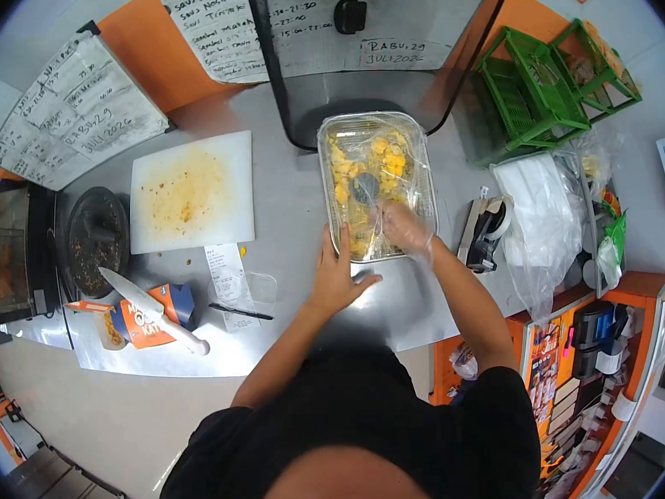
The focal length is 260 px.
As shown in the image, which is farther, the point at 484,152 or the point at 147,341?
the point at 484,152

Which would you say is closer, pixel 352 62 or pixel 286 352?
pixel 286 352

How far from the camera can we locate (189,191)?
0.510m

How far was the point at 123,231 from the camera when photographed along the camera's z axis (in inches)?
18.22

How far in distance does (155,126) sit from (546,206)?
3.437 feet

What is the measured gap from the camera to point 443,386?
127.7 cm

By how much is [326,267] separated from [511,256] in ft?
1.476

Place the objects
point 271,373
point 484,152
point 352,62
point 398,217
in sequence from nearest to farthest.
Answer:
point 271,373, point 398,217, point 352,62, point 484,152

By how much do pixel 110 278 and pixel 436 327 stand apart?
0.786 metres

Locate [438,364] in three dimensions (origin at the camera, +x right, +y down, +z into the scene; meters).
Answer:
(0.598, 0.650, 1.282)

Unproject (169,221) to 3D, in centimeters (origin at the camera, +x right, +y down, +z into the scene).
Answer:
(-37.2, -6.4, 50.8)

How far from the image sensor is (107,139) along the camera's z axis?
438mm

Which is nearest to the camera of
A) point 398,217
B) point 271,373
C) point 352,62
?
point 271,373

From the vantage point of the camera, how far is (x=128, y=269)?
0.515 metres

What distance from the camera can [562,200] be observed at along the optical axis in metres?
0.493

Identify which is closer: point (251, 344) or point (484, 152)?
point (251, 344)

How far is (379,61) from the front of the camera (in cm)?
50.8

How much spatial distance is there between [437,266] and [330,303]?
19.4cm

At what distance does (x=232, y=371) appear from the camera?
1.745ft

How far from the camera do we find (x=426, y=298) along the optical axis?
0.560m

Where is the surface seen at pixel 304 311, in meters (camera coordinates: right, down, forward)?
(-0.049, 0.109, 0.448)

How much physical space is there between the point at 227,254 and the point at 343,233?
0.834ft

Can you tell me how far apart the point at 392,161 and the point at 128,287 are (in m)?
0.647
